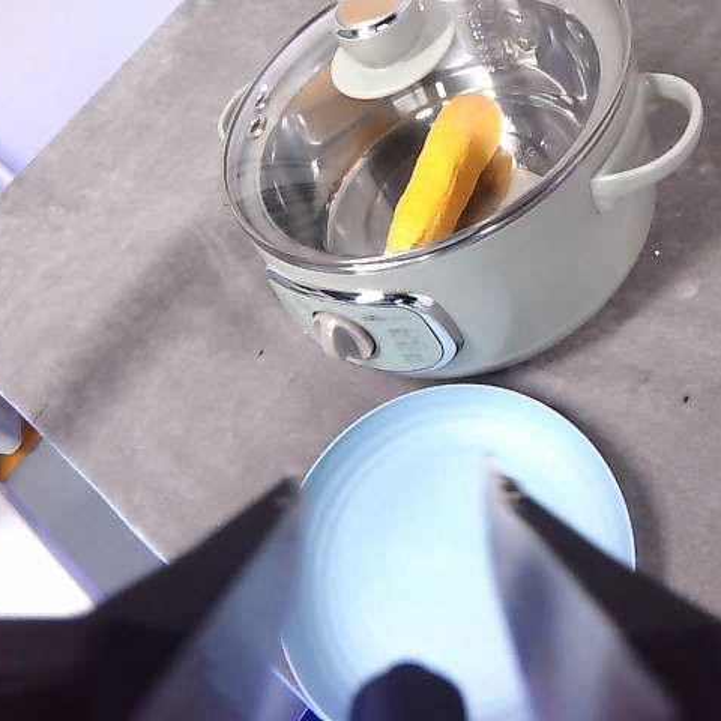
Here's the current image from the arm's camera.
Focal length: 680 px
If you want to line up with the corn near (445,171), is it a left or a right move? Right
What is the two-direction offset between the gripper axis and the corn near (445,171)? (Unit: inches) Right: 1.2 in, up: 1.2 in
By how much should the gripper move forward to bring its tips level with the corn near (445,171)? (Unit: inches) 12.2 in
